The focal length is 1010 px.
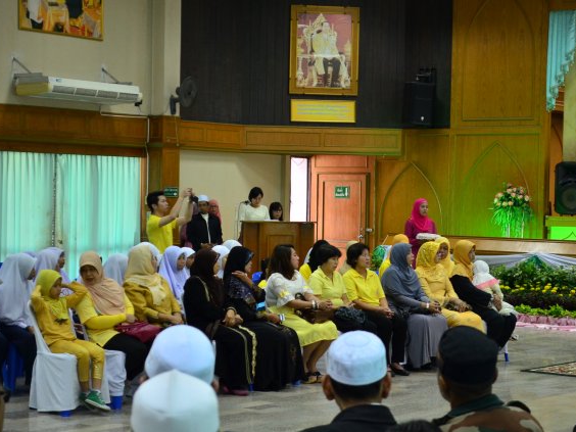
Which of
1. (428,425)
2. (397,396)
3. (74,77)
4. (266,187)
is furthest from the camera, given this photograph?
(266,187)

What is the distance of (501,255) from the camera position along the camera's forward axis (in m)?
14.2

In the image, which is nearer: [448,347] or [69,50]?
[448,347]

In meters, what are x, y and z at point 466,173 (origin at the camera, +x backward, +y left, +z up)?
(-15.99, -2.82, 0.68)

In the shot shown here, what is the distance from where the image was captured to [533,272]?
13488mm

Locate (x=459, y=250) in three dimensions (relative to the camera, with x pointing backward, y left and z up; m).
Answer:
(-9.74, -1.65, -0.33)

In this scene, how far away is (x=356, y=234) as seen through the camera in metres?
16.8

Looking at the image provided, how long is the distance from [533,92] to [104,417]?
34.1 ft

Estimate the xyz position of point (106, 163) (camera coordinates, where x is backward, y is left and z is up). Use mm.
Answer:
(-14304, 2561, 736)

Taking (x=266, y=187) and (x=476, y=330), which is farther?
(x=266, y=187)

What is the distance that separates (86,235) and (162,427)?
1229cm

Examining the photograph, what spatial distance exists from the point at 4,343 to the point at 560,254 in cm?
878

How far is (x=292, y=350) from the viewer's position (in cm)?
824

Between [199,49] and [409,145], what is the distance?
375cm

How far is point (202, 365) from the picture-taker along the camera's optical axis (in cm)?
265

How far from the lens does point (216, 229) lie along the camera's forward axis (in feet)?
40.8

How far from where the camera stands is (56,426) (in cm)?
665

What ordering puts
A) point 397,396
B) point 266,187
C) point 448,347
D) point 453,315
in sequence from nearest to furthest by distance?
point 448,347 < point 397,396 < point 453,315 < point 266,187

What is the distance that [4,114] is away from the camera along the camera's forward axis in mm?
13008

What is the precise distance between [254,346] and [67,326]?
4.96 feet

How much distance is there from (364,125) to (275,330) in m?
8.51

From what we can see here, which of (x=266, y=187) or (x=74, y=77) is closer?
(x=74, y=77)

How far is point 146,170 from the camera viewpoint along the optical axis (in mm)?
14800
